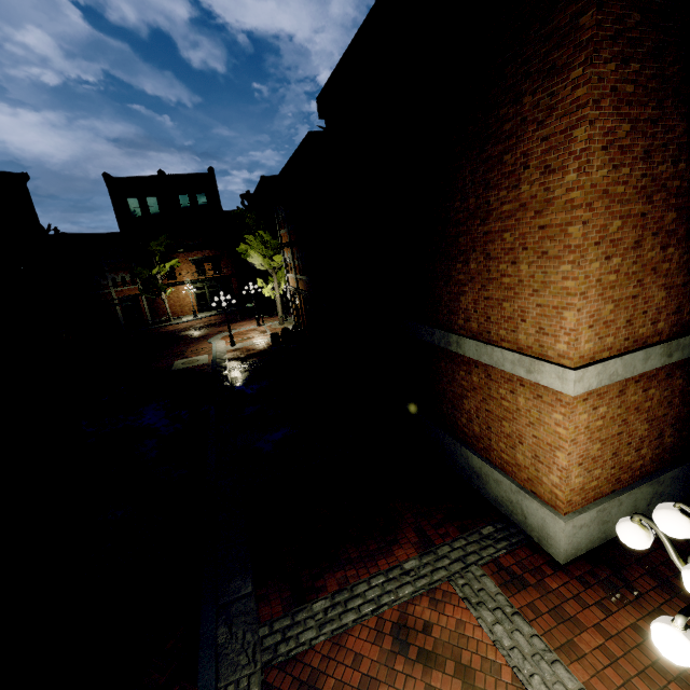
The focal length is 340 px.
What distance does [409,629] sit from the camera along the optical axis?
5.20 m

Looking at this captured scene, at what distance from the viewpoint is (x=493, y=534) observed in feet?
21.6

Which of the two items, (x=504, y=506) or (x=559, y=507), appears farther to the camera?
(x=504, y=506)

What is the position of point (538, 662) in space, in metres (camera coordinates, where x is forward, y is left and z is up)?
(4.59, -2.57, -4.22)

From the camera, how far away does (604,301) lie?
495cm

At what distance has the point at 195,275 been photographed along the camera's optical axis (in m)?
38.6

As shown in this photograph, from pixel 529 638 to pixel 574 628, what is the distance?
2.27 feet

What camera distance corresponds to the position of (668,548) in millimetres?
2686

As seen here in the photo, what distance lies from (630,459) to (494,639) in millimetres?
3796

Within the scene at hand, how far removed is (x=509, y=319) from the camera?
5.98 metres

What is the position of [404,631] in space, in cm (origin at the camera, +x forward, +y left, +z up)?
(518, -90, -429)

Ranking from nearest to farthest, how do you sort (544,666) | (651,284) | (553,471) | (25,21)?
(544,666), (651,284), (553,471), (25,21)

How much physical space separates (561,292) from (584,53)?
2836mm

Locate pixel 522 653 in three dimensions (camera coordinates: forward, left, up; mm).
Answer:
(4707, -2420, -4214)

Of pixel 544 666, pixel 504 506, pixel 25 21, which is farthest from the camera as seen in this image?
pixel 25 21

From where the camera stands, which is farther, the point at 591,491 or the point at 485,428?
the point at 485,428

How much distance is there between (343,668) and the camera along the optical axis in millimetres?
4809

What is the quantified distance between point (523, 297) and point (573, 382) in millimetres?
1510

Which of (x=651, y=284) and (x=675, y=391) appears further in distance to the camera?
(x=675, y=391)

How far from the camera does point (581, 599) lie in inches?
209

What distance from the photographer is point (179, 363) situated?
21.3 m

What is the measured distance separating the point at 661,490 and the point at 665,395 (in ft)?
6.33

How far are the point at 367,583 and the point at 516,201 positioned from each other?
6768 mm
